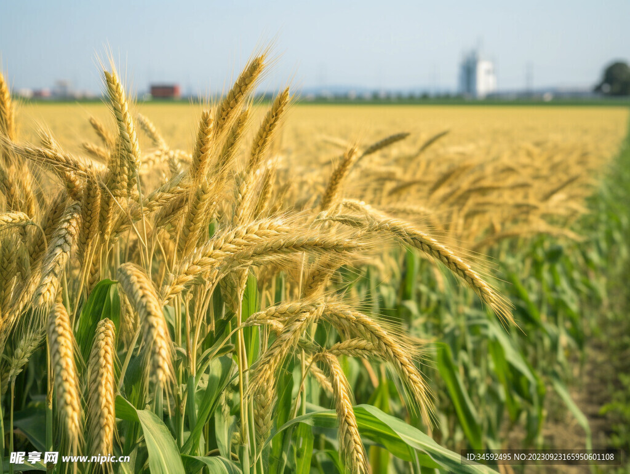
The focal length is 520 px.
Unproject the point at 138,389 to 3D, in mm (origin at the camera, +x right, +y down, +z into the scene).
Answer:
(-427, 370, 1257)

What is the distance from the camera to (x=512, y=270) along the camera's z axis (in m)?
4.45

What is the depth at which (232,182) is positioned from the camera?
4.90ft

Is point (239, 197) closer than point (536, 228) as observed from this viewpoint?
Yes

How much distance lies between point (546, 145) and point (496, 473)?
1092 cm

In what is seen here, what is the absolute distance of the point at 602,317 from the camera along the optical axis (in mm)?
6316

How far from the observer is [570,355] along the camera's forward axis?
17.5 ft

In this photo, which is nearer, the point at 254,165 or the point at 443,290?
the point at 254,165

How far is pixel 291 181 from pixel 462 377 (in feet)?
6.73

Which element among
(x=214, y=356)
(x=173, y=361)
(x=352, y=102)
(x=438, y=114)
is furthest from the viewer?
(x=352, y=102)

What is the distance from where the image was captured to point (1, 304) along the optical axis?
1205mm

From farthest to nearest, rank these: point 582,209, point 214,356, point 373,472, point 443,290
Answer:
point 582,209
point 443,290
point 373,472
point 214,356

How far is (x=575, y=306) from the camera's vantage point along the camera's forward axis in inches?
188

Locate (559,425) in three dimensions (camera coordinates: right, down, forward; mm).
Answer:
(2088, 1612, 4426)

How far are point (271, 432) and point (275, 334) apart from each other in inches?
11.3

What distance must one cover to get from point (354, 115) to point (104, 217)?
104ft

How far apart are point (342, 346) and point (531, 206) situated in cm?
331

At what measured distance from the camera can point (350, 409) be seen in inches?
45.6

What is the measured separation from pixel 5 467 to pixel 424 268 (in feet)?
10.5

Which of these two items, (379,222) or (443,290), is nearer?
(379,222)

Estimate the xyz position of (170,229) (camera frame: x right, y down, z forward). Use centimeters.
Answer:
(-40, -2, 144)

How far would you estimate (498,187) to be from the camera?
144 inches

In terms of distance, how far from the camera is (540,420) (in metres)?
3.57
